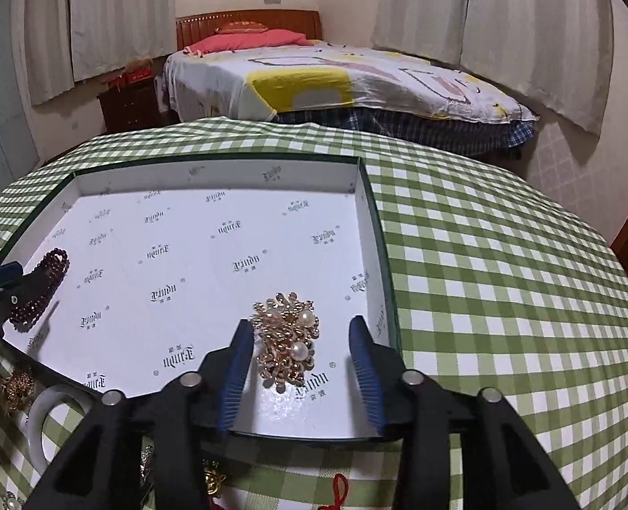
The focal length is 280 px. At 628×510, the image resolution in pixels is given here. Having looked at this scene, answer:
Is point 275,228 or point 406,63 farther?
point 406,63

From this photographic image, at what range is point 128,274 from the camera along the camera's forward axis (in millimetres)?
167

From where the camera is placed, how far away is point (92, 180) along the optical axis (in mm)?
235

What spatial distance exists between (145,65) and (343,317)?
2305 mm

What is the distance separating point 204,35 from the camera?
1.63m

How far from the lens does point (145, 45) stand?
1.41m

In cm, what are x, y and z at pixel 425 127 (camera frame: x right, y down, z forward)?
(31.4, -35.1, 66.3)

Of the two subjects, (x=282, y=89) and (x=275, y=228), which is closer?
(x=275, y=228)

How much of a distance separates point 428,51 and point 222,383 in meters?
1.93

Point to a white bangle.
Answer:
[46, 418]

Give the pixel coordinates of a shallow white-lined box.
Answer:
(363,202)

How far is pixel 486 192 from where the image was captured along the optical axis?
276 mm

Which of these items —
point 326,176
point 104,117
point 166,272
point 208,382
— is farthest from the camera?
point 104,117

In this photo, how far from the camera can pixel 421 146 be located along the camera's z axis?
1.339 ft

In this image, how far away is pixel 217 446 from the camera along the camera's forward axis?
0.10 m

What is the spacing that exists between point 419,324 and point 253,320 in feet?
0.32

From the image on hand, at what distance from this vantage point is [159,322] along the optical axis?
5.67 inches

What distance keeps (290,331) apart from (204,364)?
0.06 m

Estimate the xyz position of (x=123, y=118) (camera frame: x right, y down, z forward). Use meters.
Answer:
(-1.413, -1.047, 1.520)
